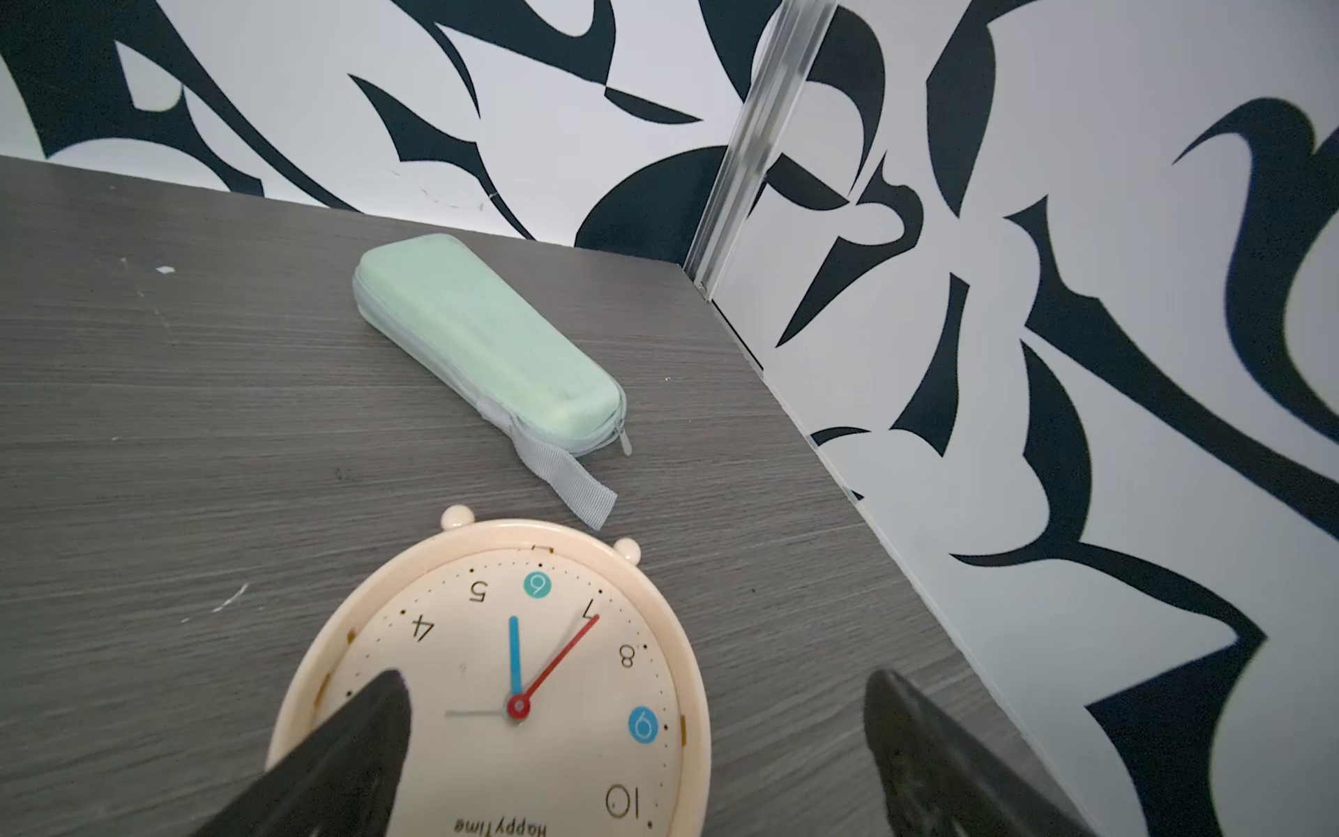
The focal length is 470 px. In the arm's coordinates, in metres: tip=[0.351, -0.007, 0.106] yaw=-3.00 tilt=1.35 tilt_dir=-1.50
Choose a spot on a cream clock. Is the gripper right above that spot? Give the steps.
Cream clock: at (518, 620)
Spot straight below the gripper: (578, 790)
Error right in the image ~ -0.026 m
Error up in the image ~ 0.044 m
Image right, in the arm's axes = (cos(yaw), sin(yaw)) = (cos(-3.00), sin(-3.00)) = (-0.990, -0.141)
Image up, in the arm's axes = (-sin(yaw), cos(yaw)) = (0.141, -0.990)
Move = error right * image right + error up * image up = -0.026 * (-0.990, -0.141) + 0.044 * (0.141, -0.990) = (0.032, -0.040) m
Goal = tip + move = (0.351, -0.007) + (0.032, -0.040) = (0.383, -0.047) m
Length of the move = sqrt(0.032**2 + (-0.040)**2) = 0.051 m
Lined up (within 0.02 m)? 0.051 >= 0.02, so no
